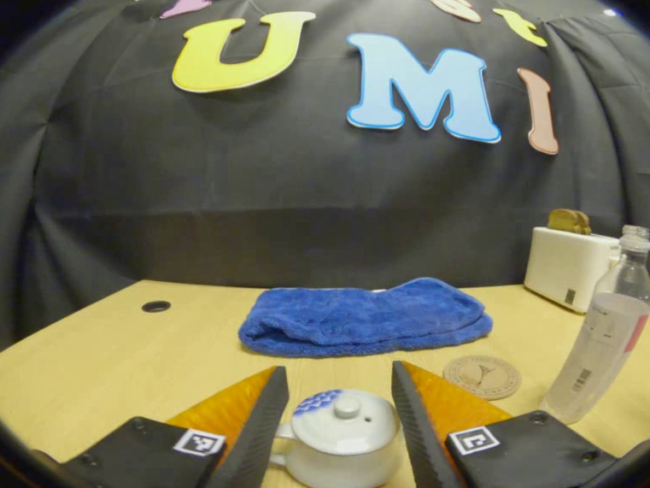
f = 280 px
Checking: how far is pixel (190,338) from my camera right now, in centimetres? about 34.3 cm
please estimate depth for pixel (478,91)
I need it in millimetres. about 510 mm
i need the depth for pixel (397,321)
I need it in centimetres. about 36.2 cm
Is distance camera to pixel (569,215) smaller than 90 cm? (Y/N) Y
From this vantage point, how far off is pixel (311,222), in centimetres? about 56.4 cm
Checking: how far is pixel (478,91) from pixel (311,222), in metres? about 0.571 m
